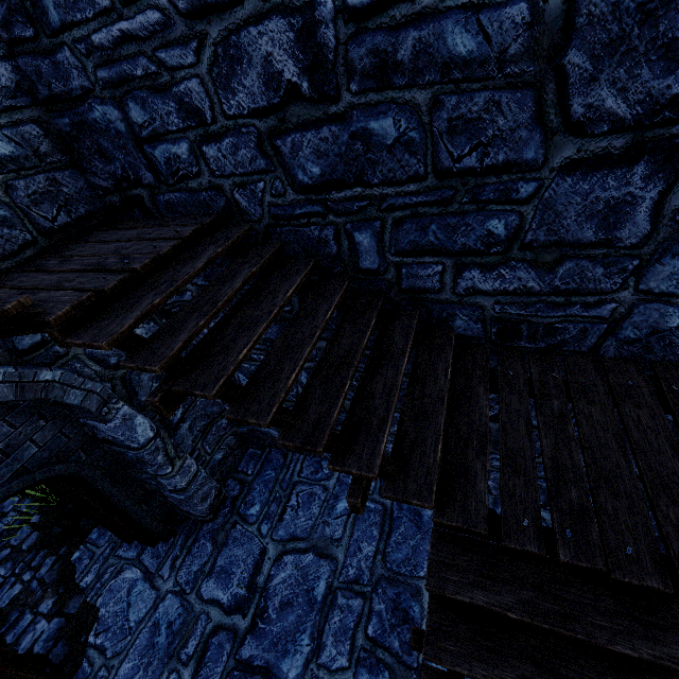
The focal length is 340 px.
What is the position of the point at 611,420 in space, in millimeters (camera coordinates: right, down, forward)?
(2085, 622, 2602)

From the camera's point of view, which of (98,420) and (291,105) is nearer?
(291,105)

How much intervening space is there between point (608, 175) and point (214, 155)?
10.5 feet

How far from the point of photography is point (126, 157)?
3502mm

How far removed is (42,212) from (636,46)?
496cm

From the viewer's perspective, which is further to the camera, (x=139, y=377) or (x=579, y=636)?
(x=139, y=377)

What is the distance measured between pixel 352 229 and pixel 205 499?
4.98 meters

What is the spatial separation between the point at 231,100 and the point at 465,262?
242 centimetres

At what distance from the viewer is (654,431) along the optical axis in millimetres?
2479

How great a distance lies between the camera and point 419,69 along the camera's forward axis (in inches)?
90.9

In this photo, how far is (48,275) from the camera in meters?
2.89

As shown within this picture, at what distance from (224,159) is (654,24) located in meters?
3.10

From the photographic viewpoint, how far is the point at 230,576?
17.0ft

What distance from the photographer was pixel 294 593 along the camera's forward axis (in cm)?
486

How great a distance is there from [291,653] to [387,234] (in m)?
5.26

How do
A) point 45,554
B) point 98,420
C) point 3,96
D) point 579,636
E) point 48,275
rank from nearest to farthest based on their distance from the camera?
1. point 579,636
2. point 48,275
3. point 3,96
4. point 98,420
5. point 45,554

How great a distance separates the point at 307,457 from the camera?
257 inches

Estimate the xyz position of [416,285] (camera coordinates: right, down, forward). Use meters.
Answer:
(0.77, -0.54, 3.40)

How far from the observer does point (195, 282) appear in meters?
4.39

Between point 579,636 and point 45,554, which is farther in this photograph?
point 45,554

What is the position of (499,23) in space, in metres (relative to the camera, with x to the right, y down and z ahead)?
(0.97, -1.91, 2.05)

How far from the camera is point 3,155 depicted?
313 centimetres

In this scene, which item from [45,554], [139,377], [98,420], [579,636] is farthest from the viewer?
[45,554]
